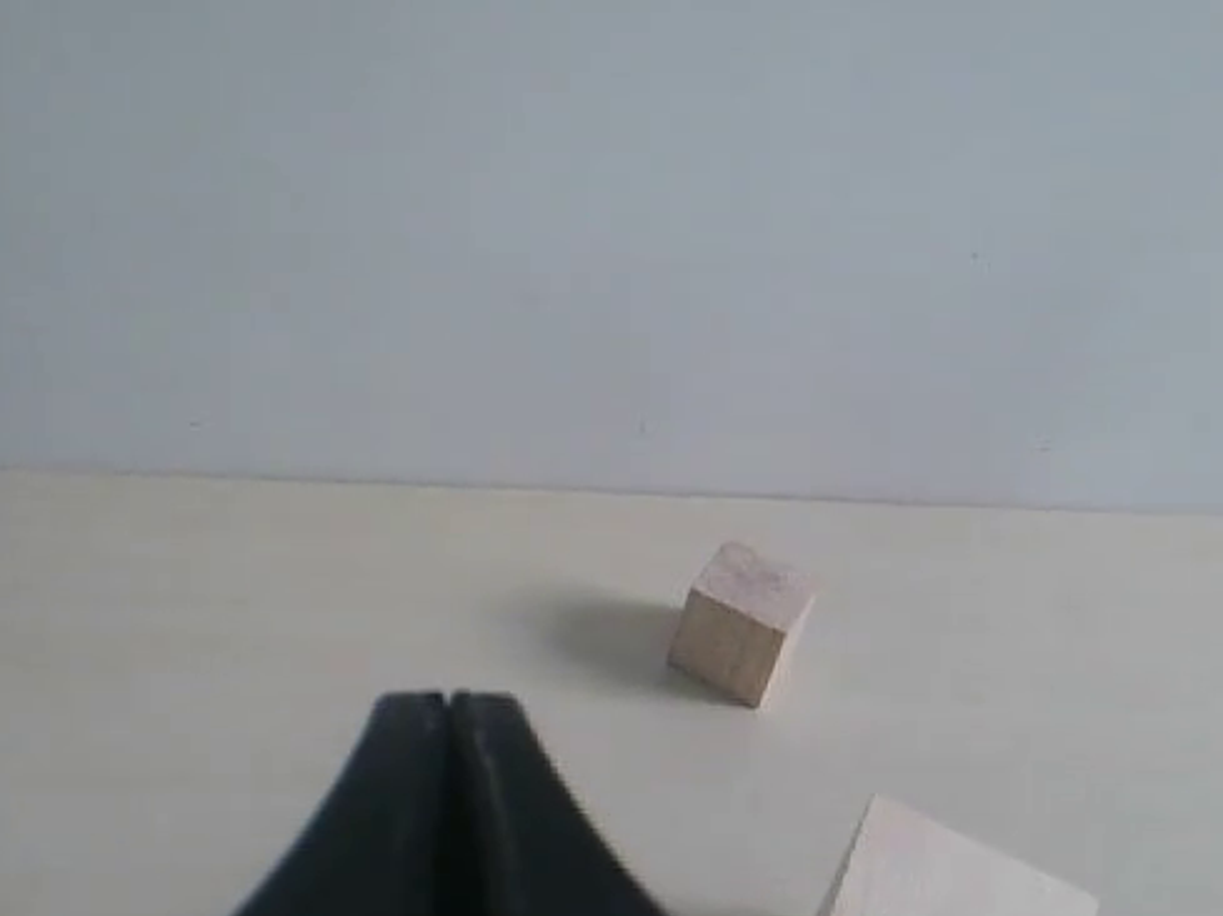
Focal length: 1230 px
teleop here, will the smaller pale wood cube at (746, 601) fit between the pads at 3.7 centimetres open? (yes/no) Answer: no
